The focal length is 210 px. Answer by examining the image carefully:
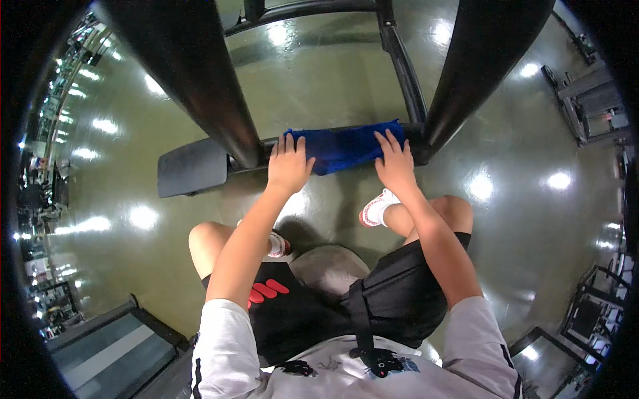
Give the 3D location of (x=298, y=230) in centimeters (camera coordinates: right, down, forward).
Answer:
(-11.5, 7.9, 79.6)

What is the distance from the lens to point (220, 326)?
0.191m

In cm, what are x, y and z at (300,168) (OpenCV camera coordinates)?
(-5.4, -8.1, 38.8)

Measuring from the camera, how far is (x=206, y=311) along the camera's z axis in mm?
207

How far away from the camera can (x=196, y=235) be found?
0.362m

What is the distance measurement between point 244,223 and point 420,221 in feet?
0.970

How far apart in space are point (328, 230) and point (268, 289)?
1.498 feet

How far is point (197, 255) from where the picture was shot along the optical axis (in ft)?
1.159

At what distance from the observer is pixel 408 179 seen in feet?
1.236

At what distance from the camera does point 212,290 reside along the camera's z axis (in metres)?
0.235

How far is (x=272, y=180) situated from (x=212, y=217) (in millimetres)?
613

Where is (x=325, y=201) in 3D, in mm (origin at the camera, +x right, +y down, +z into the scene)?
(-11, -35, 789)

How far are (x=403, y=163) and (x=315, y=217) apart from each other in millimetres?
464

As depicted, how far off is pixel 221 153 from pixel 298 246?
482 mm

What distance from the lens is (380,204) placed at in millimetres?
662

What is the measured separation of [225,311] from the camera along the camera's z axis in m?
0.212

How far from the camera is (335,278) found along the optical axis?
45.0 cm
